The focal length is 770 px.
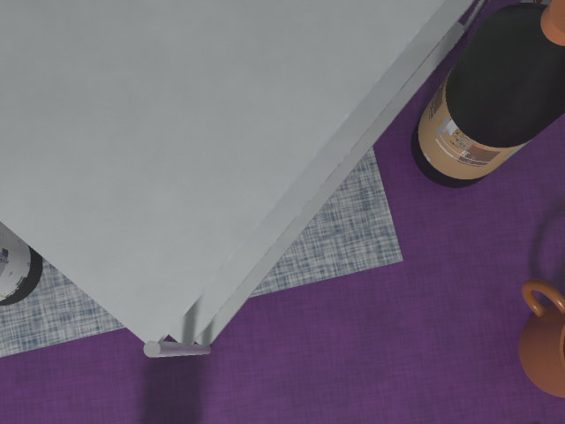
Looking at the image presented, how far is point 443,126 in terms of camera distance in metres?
0.649

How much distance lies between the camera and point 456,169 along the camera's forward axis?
27.66 inches

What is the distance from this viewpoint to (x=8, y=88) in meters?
0.417

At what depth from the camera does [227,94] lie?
1.373 ft

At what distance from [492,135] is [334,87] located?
0.715ft

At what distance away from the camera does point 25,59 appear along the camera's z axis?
42.0cm

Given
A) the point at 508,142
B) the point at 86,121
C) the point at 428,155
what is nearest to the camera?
the point at 86,121

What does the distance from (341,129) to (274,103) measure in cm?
17.8

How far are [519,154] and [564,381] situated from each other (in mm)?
239

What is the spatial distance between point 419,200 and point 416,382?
0.178 m

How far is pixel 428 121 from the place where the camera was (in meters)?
0.691

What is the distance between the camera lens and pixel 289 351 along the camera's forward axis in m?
0.740

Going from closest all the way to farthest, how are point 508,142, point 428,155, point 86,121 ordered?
point 86,121
point 508,142
point 428,155

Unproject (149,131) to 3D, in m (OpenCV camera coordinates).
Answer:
(-0.071, -0.043, 0.414)

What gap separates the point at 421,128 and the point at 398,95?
62 millimetres

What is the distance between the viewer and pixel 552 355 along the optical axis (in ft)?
2.152

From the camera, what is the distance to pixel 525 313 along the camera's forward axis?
75.0 centimetres

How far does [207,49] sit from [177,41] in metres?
0.017

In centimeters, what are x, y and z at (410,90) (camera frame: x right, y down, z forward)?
(12.8, -12.1, 77.0)

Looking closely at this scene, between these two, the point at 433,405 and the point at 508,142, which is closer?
the point at 508,142

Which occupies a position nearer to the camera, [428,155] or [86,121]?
[86,121]

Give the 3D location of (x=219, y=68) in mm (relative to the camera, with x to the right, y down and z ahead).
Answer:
(-34, -78, 421)
